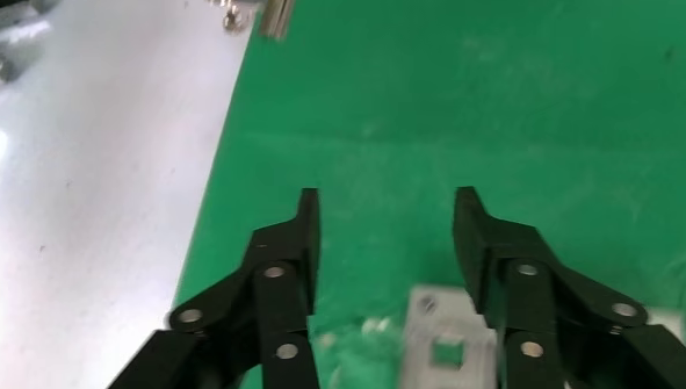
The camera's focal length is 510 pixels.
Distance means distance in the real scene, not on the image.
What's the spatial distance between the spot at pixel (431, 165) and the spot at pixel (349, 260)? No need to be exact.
7 centimetres
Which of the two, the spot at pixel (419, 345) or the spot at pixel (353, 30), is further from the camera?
the spot at pixel (353, 30)
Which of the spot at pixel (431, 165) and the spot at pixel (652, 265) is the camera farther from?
the spot at pixel (431, 165)
